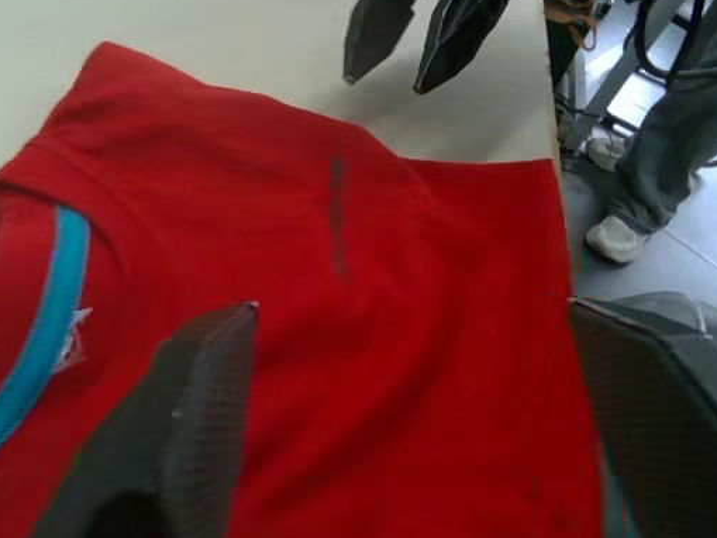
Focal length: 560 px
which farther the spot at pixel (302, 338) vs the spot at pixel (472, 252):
spot at pixel (472, 252)
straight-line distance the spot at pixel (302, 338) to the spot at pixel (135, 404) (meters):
0.125
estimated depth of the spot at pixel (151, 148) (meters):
0.233
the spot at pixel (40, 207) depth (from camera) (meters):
0.206
